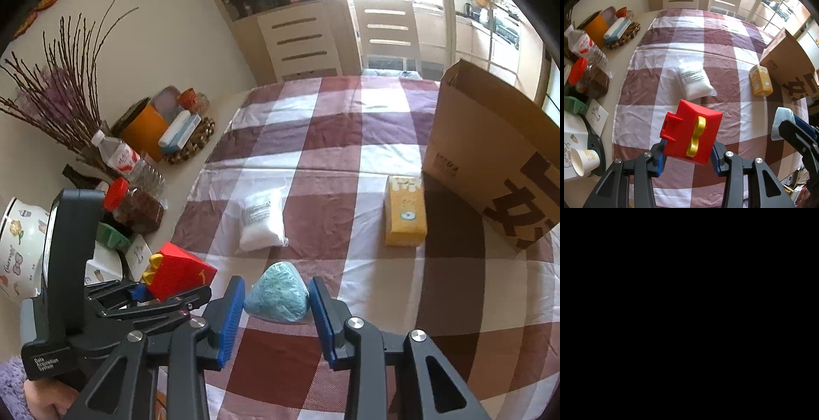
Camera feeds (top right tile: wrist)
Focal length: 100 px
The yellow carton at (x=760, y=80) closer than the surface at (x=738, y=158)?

no

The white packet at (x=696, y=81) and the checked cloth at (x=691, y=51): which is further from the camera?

checked cloth

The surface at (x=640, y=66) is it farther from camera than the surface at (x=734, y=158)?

yes

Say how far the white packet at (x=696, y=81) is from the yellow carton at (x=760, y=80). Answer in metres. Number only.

0.178

